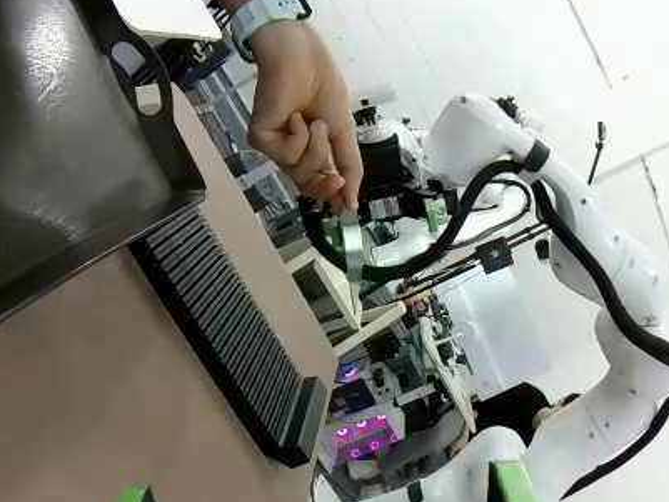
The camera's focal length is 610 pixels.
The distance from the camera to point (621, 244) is 29 in.
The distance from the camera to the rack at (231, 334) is 29 in.
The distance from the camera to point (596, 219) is 29 in.
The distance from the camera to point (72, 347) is 19 in.
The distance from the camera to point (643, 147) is 163 in.
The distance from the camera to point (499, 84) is 161 in.
